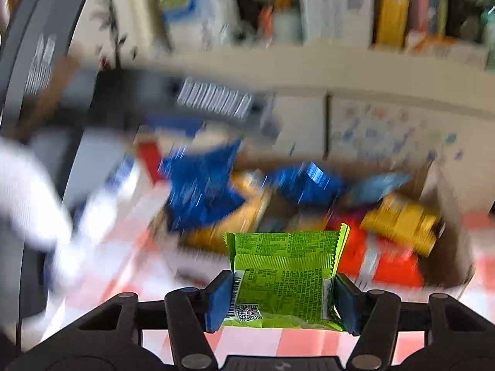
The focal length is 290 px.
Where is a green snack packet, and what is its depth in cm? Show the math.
Pixel: (285, 274)
Edges: (283, 327), (287, 232)
Apparent size = √((287 − 283)² + (327 − 232)²) = 95 px
Physical size ≈ 4.8 cm
Depth = focal length × physical size / apparent size = 290 × 4.8 / 95 = 14.7 cm
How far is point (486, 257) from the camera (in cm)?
29.6
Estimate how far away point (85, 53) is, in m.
0.805
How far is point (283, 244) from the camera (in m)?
0.147
